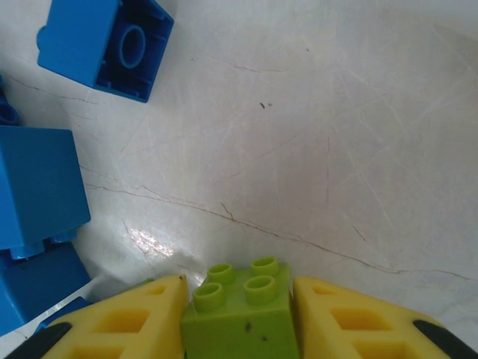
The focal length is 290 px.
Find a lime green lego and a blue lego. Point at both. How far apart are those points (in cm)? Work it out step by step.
Lime green lego: pixel (237, 315), depth ≈ 7.6 cm
Blue lego: pixel (105, 44), depth ≈ 7.8 cm
Gap in the image plane ≈ 8.0 cm
Depth gap = 7.8 - 7.6 = 0.2 cm
Straight-line distance = √(gap in the image plane² + depth gap²) = √(8.0² + 0.2²) = 8.0 cm
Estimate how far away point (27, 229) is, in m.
0.09
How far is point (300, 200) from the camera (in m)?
0.10
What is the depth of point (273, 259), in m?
0.10
